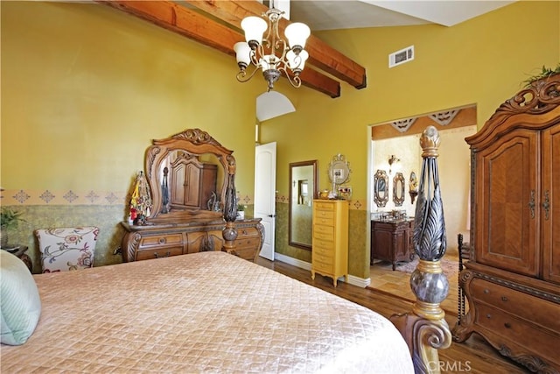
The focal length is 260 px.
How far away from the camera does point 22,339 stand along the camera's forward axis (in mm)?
927

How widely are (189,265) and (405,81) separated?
334 cm

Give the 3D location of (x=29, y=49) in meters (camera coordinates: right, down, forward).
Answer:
(-2.46, -1.35, 2.59)

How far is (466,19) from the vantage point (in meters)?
2.86

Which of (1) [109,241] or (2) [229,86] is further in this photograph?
(2) [229,86]

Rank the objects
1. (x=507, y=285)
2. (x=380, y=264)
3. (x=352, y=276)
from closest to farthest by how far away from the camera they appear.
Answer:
(x=507, y=285) → (x=352, y=276) → (x=380, y=264)

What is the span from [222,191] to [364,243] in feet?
7.22

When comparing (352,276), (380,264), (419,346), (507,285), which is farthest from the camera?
(380,264)

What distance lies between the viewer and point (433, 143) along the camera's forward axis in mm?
1297

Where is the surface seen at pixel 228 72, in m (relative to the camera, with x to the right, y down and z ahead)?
(-0.78, -1.75, 4.01)

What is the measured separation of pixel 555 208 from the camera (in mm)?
1841

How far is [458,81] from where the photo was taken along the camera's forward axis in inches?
115

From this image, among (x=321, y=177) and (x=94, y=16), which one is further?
(x=321, y=177)

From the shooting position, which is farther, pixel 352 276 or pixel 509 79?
pixel 352 276

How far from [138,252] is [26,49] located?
7.46 feet

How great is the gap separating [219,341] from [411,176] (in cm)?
607

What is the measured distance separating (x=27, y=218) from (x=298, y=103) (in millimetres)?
4120

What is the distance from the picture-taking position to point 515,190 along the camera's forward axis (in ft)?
6.78

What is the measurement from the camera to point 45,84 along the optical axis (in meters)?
2.65

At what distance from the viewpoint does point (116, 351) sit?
2.94 feet

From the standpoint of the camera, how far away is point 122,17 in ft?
10.2

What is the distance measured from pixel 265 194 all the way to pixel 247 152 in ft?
4.14

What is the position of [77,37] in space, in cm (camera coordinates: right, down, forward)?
(-218, -161, 283)
